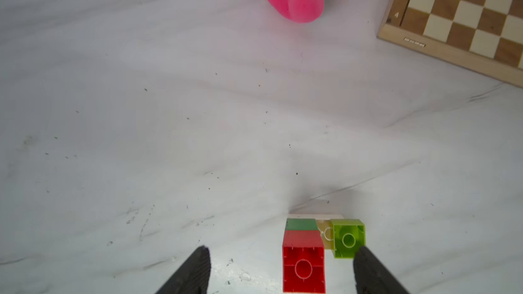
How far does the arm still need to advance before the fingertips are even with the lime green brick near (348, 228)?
~9.2 cm.

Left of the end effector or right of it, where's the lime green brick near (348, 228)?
Right.

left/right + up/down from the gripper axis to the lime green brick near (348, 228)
Right: 6.6 cm / down: 8.2 cm.

